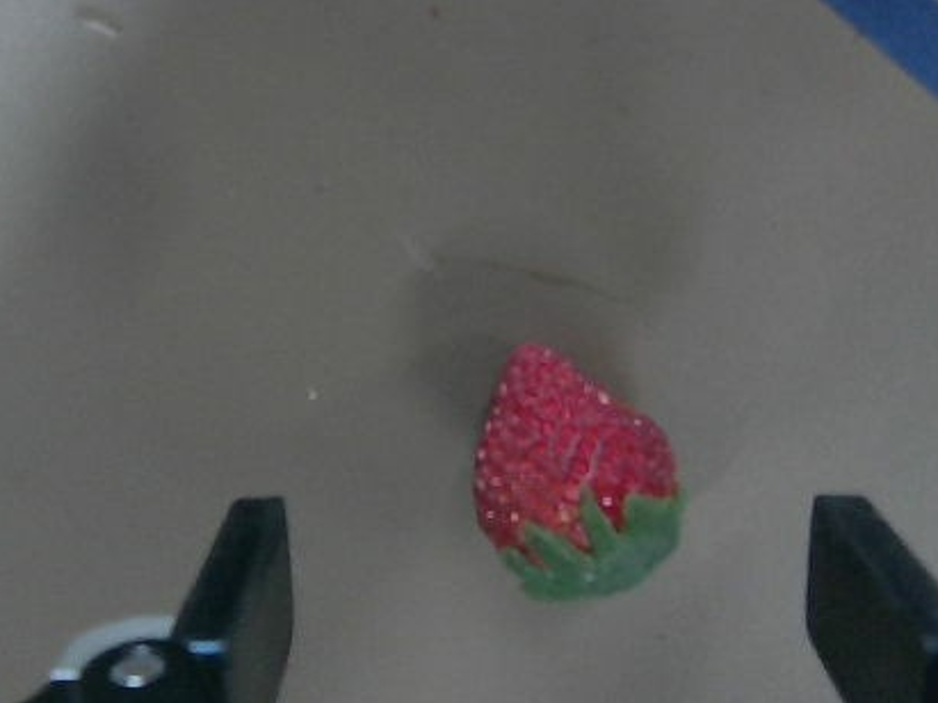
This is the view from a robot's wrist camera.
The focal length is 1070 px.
**Exercise: find the lateral displacement from the fingertips to the small red green-capped strawberry near (571,475).**
right 4mm

**In the wrist cam, what up/down offset separates the end effector's pointing axis from the small red green-capped strawberry near (571,475)?**
up 10mm

